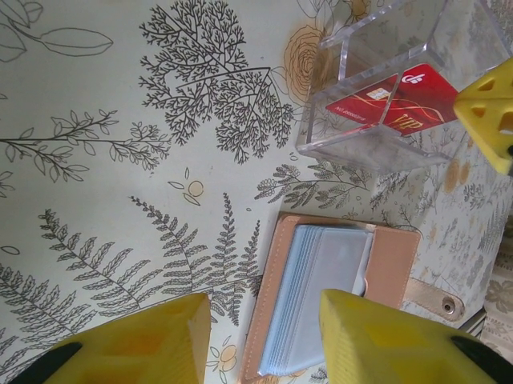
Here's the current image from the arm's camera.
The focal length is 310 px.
Ignoring left-right and up-down, how far ahead of the fingers along the tool axis is the red VIP credit card? Reply in plain English.
Counting only the direction the gripper points, the red VIP credit card is ahead of the jaw tips by 4.2 inches.
Ignoring left-right and up-down, how far ahead of the fingers along the tool axis is the leather cover near <394, 246>? Reply in plain English.
Counting only the direction the gripper points, the leather cover near <394, 246> is ahead of the jaw tips by 5.3 inches.
The red VIP credit card sideways from the fingers: how far? Reply in plain English.
The lateral shift required before the jaws line up with the red VIP credit card is 3.5 inches right.
